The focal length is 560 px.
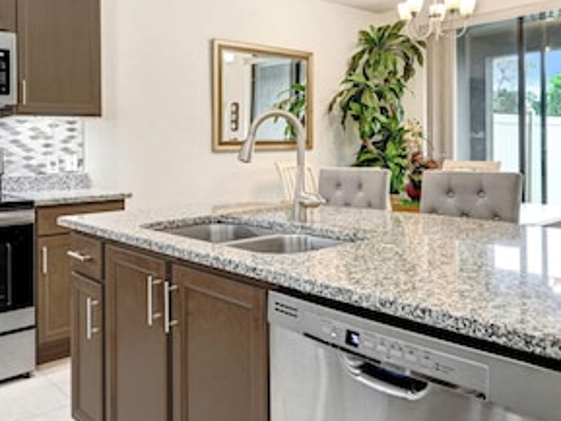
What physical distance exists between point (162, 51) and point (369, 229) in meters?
2.59

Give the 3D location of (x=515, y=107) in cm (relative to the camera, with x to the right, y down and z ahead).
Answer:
(213, -96, 515)

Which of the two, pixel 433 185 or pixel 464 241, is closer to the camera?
pixel 464 241

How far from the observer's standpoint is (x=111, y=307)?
2012 mm

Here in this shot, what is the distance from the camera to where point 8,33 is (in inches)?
114

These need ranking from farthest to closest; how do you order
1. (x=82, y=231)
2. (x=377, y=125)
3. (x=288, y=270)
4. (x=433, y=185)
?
1. (x=377, y=125)
2. (x=433, y=185)
3. (x=82, y=231)
4. (x=288, y=270)

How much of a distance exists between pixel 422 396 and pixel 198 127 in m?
3.39

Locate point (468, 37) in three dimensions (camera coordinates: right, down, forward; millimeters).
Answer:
(1804, -1685, 5324)

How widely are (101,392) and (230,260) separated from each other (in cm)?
101

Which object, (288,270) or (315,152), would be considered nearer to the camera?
(288,270)

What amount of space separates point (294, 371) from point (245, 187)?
11.1 feet

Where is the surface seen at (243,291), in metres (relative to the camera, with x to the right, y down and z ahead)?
(-0.10, 0.20, 1.47)

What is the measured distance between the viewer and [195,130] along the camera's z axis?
421 cm

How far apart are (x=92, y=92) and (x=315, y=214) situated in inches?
70.4

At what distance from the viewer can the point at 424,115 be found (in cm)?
547

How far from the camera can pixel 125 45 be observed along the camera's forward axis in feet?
12.2

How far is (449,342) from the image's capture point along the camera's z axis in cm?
107

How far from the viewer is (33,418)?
2627 mm

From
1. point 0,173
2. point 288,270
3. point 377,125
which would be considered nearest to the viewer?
point 288,270

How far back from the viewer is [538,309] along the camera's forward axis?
1071 mm

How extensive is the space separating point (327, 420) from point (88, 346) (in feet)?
3.98

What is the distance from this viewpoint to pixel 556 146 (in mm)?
4981

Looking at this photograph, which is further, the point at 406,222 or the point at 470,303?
the point at 406,222
